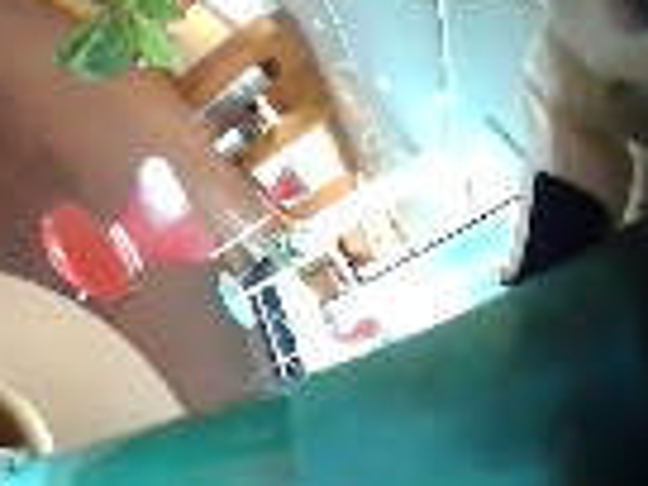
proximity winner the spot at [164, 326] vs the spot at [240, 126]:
spot at [164, 326]
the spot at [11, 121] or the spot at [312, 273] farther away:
spot at [312, 273]
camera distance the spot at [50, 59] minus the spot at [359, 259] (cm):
-311
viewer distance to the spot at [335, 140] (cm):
726
